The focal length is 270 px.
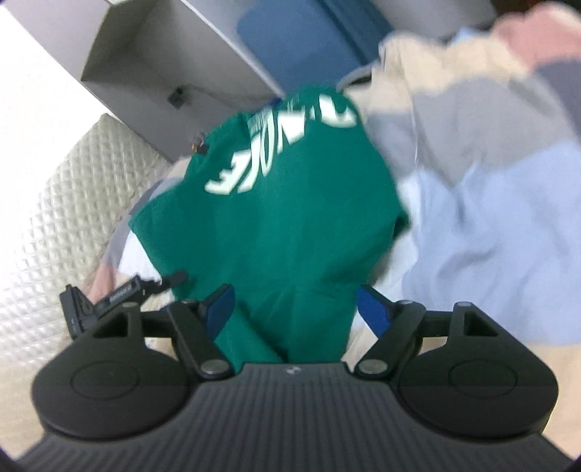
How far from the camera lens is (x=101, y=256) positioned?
0.798m

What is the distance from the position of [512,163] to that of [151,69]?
5.461 ft

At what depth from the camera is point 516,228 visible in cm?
16.3

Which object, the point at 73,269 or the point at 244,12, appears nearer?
the point at 73,269

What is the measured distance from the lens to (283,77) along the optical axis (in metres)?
1.176

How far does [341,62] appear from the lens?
105.5 centimetres

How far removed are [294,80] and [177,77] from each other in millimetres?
661

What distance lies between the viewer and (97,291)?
580 mm

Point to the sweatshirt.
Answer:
[276, 232]

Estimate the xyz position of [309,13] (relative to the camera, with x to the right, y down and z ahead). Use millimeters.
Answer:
(62, -930, 901)

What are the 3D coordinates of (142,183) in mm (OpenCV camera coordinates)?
(-653, -190, 1016)

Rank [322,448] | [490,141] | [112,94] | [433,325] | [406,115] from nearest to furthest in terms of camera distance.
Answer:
[322,448], [433,325], [490,141], [406,115], [112,94]

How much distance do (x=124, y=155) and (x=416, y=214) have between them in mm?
1153

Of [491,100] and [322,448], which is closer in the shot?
[322,448]

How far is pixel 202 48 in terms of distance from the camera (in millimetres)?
1072

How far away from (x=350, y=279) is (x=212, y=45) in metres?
1.325

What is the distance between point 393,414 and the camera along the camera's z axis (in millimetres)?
41

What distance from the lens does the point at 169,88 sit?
50.42 inches

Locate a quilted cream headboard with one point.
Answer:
(47, 218)
